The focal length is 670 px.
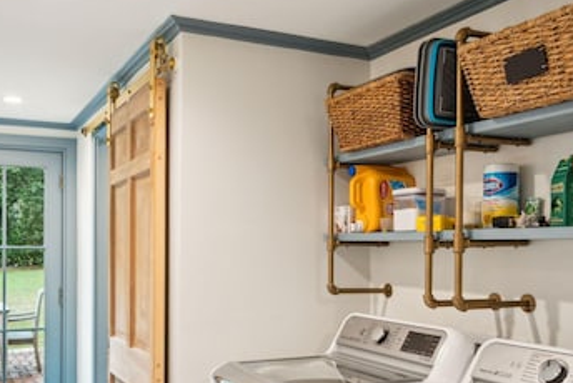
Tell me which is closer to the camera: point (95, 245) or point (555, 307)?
point (555, 307)

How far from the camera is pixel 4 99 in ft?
12.5

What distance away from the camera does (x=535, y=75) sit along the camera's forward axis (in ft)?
5.81

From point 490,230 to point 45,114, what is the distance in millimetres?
3168

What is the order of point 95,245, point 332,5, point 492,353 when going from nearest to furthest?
point 492,353
point 332,5
point 95,245

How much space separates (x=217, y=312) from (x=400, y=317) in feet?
2.42

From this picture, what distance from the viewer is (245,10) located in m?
2.47

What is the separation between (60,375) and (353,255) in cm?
267

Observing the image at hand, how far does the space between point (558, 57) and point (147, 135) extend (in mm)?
1639

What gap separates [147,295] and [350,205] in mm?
919

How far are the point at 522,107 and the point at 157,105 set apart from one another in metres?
1.35

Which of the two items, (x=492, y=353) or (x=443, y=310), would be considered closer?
(x=492, y=353)

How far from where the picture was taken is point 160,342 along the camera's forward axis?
2556 millimetres

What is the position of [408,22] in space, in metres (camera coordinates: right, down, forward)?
(0.46, -0.63, 2.62)

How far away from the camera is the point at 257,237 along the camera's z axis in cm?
264

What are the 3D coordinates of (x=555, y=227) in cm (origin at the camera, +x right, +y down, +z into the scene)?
(72, 10, 184)

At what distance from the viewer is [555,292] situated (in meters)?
2.05

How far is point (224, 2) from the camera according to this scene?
7.84 ft

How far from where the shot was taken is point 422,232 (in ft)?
7.46

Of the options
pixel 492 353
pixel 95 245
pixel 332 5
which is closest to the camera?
pixel 492 353

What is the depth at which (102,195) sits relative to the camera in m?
4.07

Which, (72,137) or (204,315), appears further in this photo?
(72,137)

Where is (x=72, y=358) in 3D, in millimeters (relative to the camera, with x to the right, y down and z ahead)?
(-1496, 1167, 4502)
